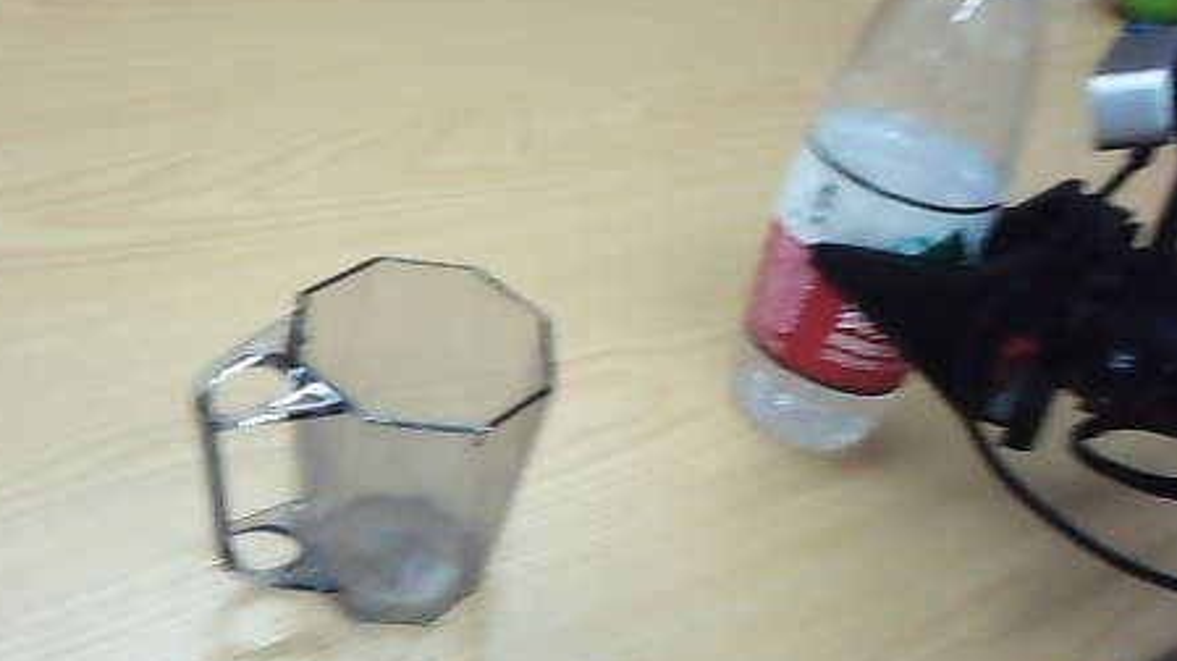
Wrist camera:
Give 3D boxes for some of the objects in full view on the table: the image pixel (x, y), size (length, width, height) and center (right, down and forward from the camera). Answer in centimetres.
1. clear glass mug: [418, 392], [10.2, 7.4, 10.2], [-7.2, 4.0, 38.4] cm

